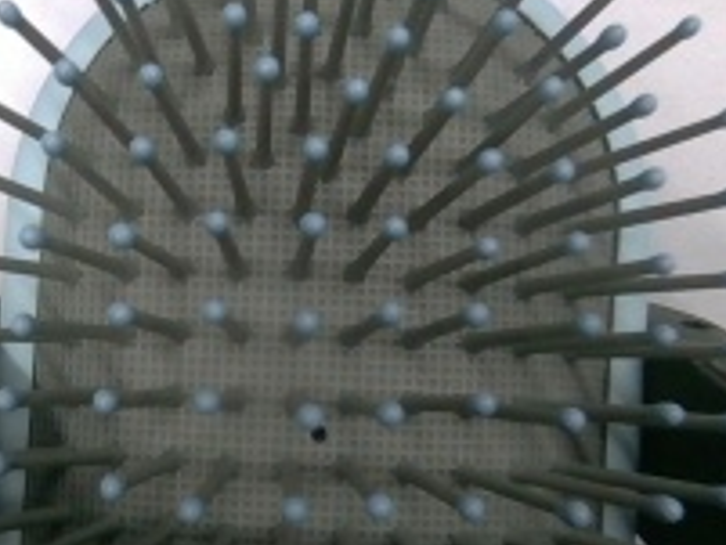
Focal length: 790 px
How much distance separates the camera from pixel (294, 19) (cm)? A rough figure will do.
8

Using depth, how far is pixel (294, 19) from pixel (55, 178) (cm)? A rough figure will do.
3

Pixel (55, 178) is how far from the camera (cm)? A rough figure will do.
8

